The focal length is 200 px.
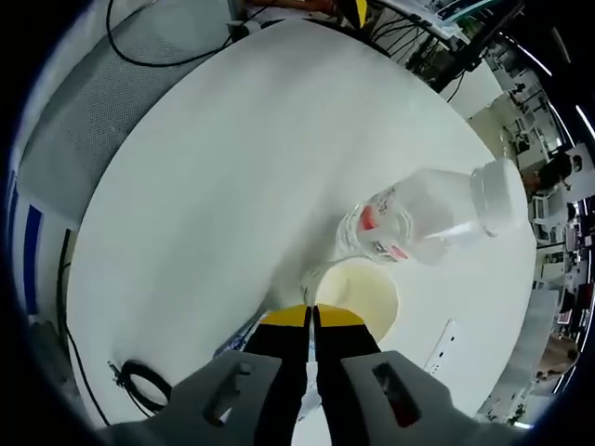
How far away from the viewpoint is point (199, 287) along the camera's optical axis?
17.2cm

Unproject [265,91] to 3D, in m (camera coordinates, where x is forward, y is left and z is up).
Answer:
(0.231, 0.060, 0.176)

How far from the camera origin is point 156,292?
15.9 cm

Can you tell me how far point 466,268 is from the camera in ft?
0.802

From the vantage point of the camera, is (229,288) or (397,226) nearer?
(397,226)

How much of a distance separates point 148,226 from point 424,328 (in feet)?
1.252

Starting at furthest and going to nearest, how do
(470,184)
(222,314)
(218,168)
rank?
(218,168) > (222,314) > (470,184)

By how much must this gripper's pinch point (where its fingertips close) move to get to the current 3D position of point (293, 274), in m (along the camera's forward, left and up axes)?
(0.066, 0.027, -0.004)

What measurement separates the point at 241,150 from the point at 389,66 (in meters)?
0.370

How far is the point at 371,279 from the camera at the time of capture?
4.99 inches

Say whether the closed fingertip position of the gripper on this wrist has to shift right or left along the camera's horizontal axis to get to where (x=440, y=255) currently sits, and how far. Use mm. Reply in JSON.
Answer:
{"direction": "right", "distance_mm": 63}

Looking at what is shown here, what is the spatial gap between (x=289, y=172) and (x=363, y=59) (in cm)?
31.2

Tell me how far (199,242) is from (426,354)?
0.347 m

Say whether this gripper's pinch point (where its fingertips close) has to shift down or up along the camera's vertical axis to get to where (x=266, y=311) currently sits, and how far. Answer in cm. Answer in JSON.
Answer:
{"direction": "down", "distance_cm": 4.2}

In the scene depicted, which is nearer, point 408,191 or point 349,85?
point 408,191

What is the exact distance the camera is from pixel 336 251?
208mm

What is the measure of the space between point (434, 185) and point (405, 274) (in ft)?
0.561

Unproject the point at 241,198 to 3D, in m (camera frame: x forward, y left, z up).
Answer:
(0.199, 0.071, 0.019)

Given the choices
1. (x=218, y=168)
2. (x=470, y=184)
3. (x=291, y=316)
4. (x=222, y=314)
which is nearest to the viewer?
(x=470, y=184)

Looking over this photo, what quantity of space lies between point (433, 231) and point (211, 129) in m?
0.249

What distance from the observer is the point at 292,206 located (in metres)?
0.208

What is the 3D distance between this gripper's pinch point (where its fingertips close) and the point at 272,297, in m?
0.080

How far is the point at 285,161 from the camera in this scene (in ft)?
0.710

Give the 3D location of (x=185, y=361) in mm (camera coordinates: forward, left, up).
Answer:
(147, 144, -170)

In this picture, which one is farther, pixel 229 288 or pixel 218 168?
pixel 218 168

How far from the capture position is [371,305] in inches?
4.87

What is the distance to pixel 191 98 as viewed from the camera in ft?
0.685
